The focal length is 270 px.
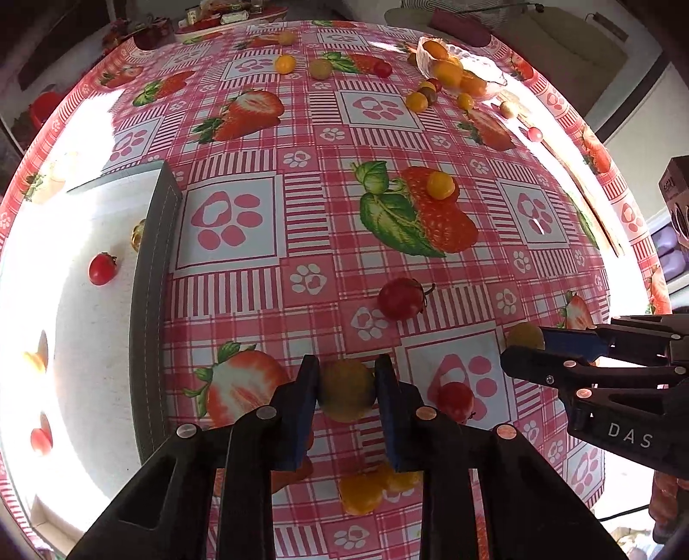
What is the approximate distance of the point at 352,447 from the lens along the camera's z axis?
0.118m

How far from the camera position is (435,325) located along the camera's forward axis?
14.3 cm

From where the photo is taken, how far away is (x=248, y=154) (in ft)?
0.542

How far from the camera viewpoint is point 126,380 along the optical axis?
0.346ft

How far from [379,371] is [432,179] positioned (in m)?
0.132

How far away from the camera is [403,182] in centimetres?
17.4

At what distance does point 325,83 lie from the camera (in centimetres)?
21.1

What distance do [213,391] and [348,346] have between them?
74 millimetres

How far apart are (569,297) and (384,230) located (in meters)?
0.169

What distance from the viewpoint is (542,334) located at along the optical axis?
5.21 inches

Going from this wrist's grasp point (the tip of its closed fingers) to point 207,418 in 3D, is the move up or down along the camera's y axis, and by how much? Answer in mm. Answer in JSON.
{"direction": "down", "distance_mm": 29}

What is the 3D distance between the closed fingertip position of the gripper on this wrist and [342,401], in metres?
0.028

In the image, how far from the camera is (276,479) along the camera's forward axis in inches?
4.20

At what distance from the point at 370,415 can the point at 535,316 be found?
13.4 cm

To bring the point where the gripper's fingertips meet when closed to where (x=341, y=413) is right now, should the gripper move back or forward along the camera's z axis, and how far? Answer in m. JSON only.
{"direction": "back", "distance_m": 0.025}

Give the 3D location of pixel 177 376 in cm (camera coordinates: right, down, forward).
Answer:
(-9.0, 4.4, 11.5)

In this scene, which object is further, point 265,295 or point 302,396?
point 265,295

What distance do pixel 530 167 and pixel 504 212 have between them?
0.351 feet

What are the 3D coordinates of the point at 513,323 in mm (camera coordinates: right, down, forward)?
(110, 19, 150)

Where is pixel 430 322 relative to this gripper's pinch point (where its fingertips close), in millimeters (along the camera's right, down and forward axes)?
(47, -19, 12)

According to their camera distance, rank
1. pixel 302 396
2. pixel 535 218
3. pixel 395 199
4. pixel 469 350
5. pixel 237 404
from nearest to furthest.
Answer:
pixel 302 396 < pixel 237 404 < pixel 469 350 < pixel 395 199 < pixel 535 218

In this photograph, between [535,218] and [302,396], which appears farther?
[535,218]

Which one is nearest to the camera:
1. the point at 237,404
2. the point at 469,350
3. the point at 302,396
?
the point at 302,396

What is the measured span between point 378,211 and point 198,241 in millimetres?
113

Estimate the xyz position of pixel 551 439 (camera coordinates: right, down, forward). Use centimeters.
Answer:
(14.8, 10.5, 12.8)

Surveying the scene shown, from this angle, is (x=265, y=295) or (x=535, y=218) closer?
(x=265, y=295)

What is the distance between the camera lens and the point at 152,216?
108 millimetres
